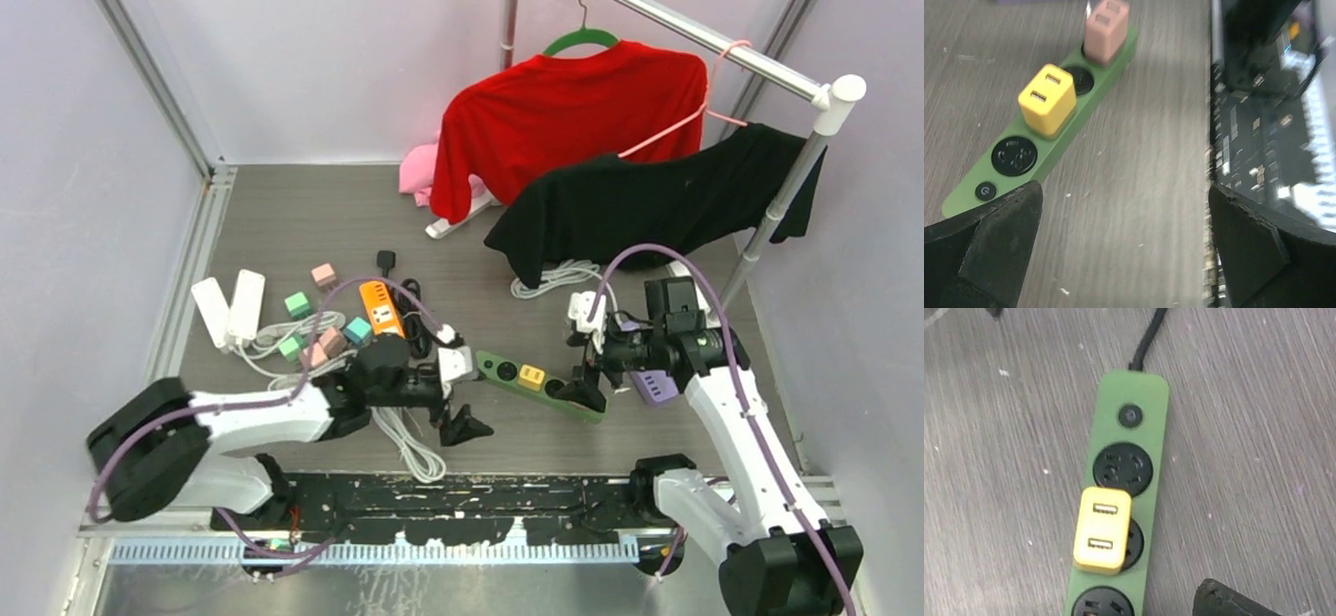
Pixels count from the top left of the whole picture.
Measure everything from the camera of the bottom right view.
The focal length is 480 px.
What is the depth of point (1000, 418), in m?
0.33
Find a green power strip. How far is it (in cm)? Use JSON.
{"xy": [1132, 448], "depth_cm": 29.2}
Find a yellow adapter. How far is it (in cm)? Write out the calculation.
Location: (1103, 531)
Endpoints: (1096, 571), (1108, 488)
Apparent size = √((1108 - 1096)² + (571 - 488)²) = 84 px
True size ≈ 4.2 cm
Depth = focal length × true size / apparent size = 480 × 4.2 / 84 = 24.0 cm
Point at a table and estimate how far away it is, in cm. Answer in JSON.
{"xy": [1283, 393], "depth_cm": 32.7}
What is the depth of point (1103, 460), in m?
0.29
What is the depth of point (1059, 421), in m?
0.33
